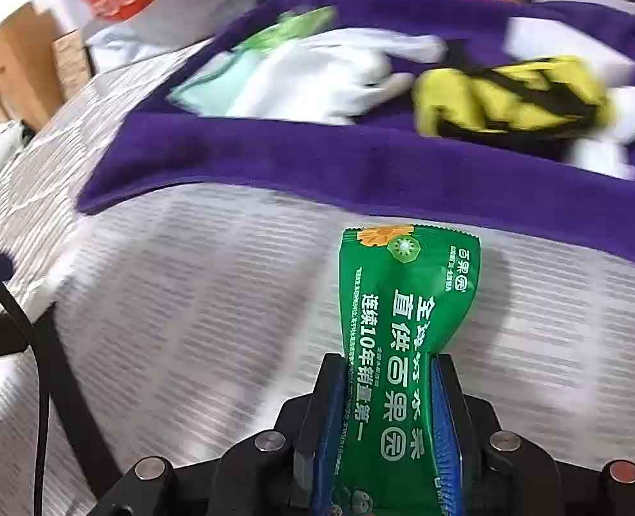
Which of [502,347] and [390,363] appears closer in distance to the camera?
[390,363]

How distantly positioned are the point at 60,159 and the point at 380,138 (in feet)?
1.05

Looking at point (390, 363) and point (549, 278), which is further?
point (549, 278)

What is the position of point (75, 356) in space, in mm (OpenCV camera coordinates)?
(-132, 50, 179)

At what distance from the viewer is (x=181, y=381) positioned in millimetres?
158

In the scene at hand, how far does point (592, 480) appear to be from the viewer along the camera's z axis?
0.06m

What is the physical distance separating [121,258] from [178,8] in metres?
0.30

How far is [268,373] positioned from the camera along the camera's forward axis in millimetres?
152

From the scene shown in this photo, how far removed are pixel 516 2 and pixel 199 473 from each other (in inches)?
13.96

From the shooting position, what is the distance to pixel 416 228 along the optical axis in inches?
5.65

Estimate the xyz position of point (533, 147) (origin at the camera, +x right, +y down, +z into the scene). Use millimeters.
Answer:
(103, -55, 166)

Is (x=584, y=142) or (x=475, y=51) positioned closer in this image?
(x=584, y=142)

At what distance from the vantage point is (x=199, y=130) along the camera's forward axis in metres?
0.21

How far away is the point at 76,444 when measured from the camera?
0.15 metres

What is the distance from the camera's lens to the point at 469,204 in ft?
0.54

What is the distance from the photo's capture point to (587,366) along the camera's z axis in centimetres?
12.1

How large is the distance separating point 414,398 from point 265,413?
62 mm
